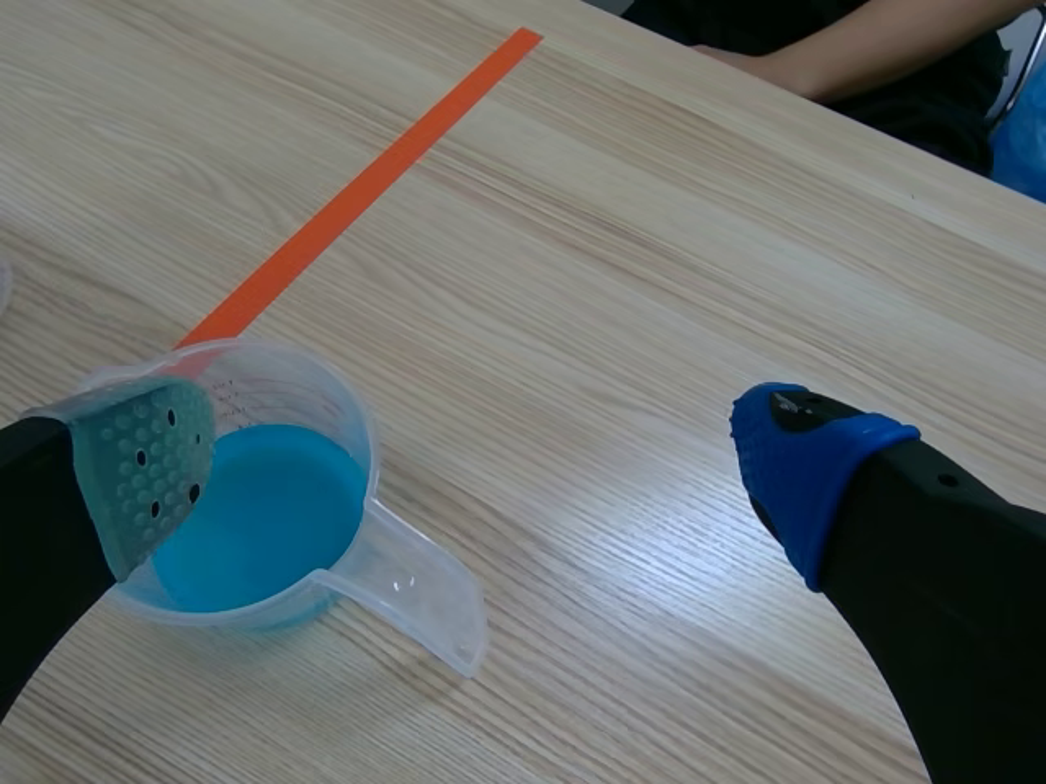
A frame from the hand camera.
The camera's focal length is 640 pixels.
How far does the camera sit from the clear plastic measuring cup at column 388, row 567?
The depth is 20.4cm.
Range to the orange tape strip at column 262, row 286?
Close to 33.3cm.
